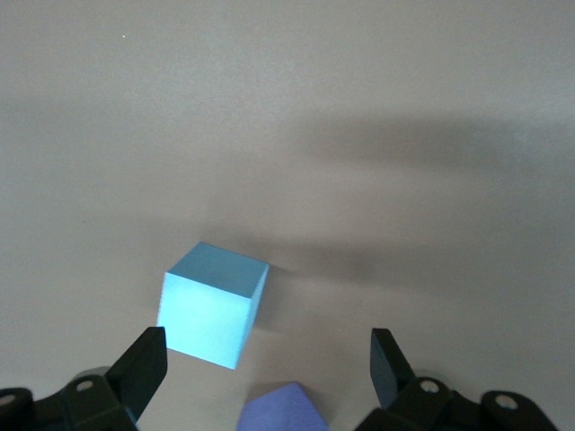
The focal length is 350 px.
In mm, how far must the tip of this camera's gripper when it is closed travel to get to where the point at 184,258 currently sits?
113

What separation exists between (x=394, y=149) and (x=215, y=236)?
153 mm

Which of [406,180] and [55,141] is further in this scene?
[55,141]

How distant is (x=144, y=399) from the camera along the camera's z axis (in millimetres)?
129

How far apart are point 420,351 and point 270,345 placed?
0.13 metres

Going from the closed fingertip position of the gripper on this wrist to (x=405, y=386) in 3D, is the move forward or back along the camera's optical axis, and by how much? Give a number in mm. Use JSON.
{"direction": "back", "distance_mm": 55}

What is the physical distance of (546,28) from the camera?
215 millimetres

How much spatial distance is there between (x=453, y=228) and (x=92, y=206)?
28.9cm

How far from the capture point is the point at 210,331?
23.1cm

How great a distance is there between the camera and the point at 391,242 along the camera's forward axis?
26.6cm

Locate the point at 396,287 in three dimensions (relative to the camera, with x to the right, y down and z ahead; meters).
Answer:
(0.084, 0.054, 0.275)

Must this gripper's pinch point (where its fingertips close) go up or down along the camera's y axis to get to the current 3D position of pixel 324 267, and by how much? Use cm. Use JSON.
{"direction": "up", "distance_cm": 2.4}

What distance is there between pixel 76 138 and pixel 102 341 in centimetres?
18.9

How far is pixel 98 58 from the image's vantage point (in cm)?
25.5

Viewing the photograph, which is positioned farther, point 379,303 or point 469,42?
point 379,303

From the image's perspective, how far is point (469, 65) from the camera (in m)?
0.23

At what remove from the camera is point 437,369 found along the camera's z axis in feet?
0.96

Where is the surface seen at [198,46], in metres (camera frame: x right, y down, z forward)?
(-0.065, -0.122, 0.244)

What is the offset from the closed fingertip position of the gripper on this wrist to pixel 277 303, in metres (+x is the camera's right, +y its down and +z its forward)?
(-0.001, 0.008, 0.129)

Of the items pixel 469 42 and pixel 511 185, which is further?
pixel 511 185

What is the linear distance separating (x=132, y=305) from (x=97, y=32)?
0.22 metres

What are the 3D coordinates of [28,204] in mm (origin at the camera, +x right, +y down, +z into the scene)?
(-225, -13, 296)

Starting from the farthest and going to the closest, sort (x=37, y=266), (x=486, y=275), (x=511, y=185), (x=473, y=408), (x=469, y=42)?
(x=37, y=266) > (x=486, y=275) > (x=511, y=185) > (x=469, y=42) > (x=473, y=408)

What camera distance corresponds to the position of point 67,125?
27.2 cm

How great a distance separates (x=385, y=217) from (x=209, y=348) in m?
0.16

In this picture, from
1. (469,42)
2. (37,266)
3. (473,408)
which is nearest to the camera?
(473,408)

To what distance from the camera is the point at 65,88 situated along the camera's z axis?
0.26 m
